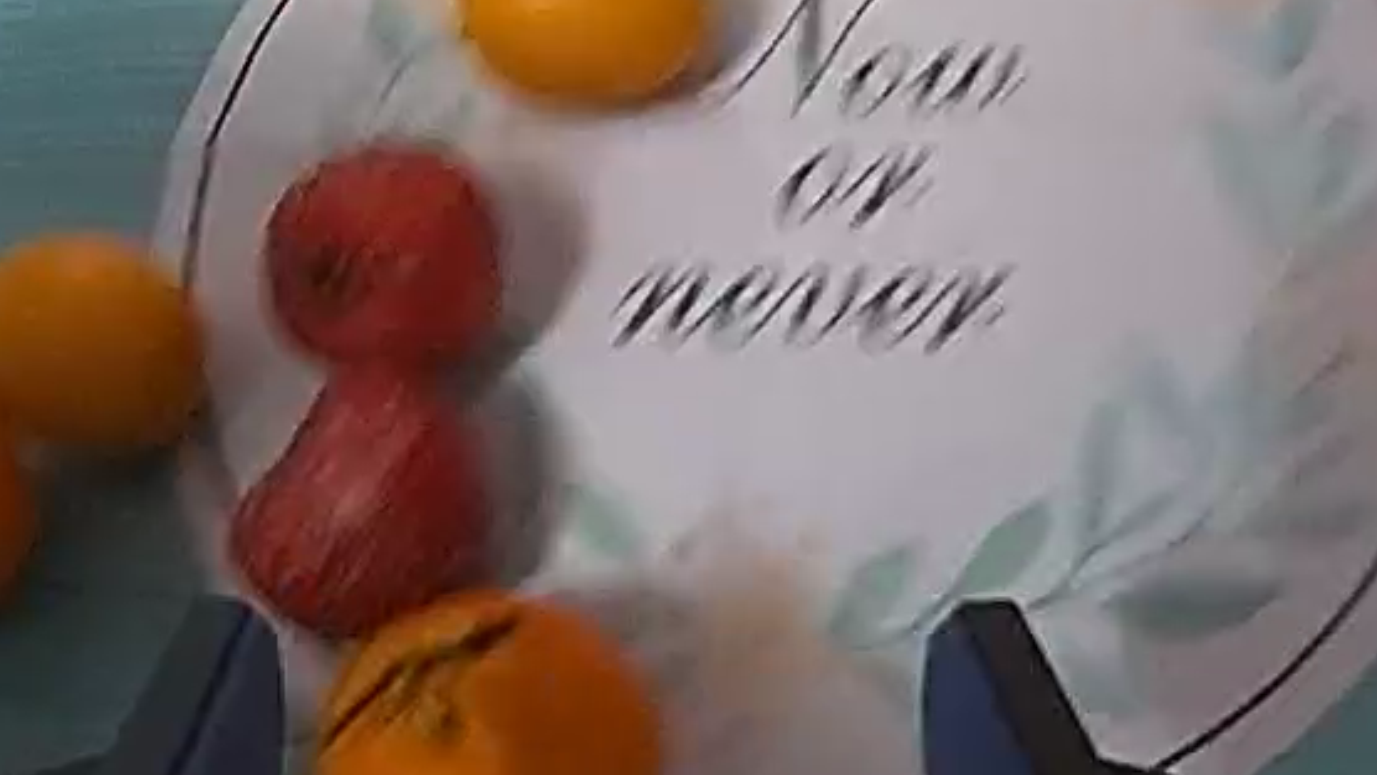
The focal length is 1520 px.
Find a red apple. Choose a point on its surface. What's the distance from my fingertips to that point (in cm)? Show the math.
Where the fingertips would meet: at (612, 655), depth ≈ 12.9 cm
Red apple: at (380, 248), depth ≈ 19.1 cm
Forward = object depth - fingertip depth = 19.1 - 12.9 = 6.2 cm
Right of the fingertips ≈ -2.9 cm
Down from the fingertips ≈ -3.5 cm
Total distance = √(forward² + right² + down²) = √(6.2² + (-2.9)² + (-3.5)²) = 7.7 cm
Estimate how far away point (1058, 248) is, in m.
0.204
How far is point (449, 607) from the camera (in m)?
0.165
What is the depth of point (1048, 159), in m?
0.211
